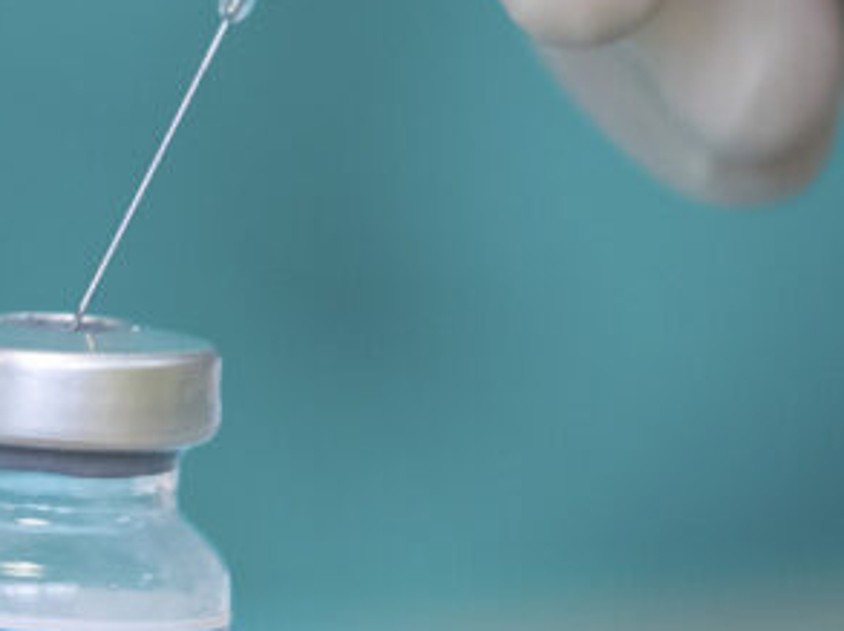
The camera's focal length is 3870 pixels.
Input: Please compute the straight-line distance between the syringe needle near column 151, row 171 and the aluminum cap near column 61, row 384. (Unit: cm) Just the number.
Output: 2.9
